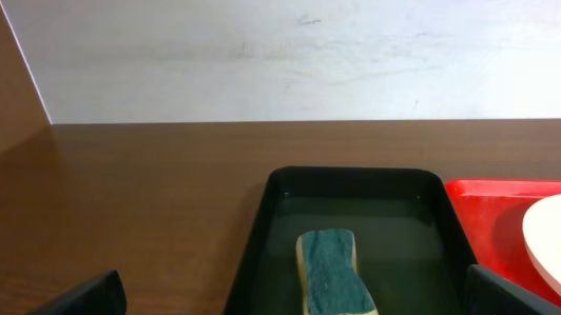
**I want to know how far the surface at (194, 41) is from the camera. [centimetres]**
approx. 60 cm

**Check whether the distance from the camera to the surface at (154, 300) is below 50 cm. (yes/no)**
yes

**Depth order question: does the surface at (202, 118) come after the surface at (105, 177) going away from the camera? (yes/no)**
yes

